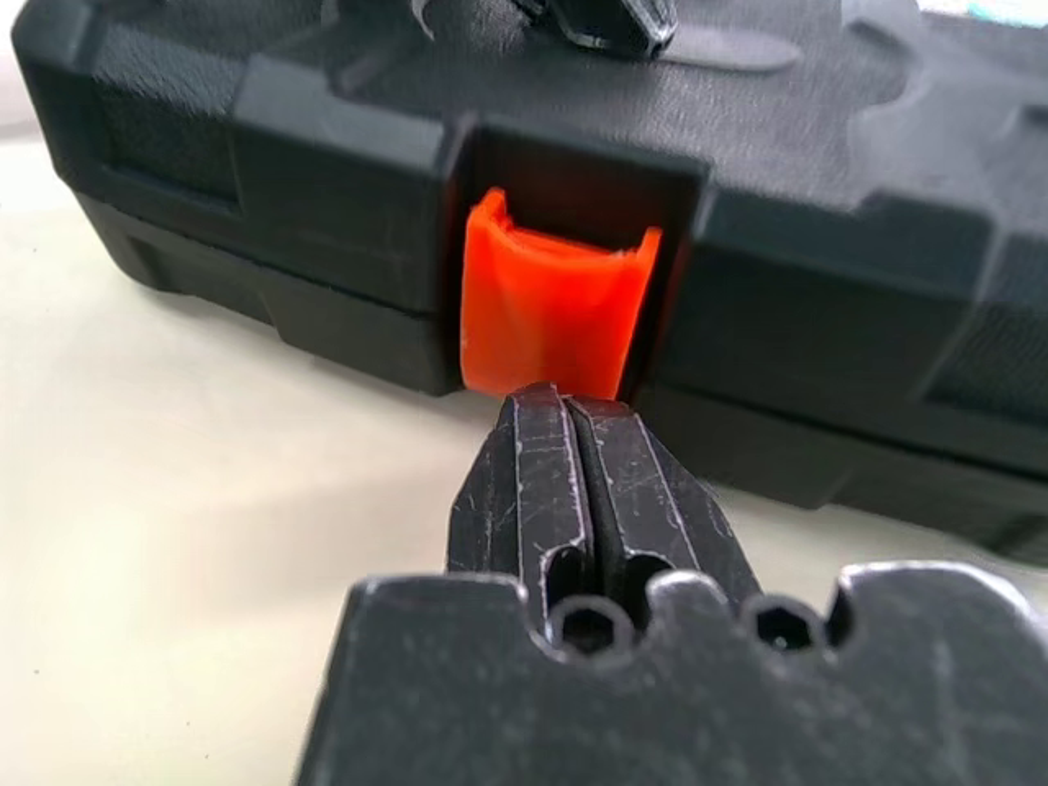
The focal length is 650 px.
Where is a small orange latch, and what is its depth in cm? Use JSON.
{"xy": [551, 303], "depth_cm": 9.3}
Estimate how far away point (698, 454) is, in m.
0.113
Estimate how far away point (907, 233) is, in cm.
8.5
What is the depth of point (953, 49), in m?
0.137
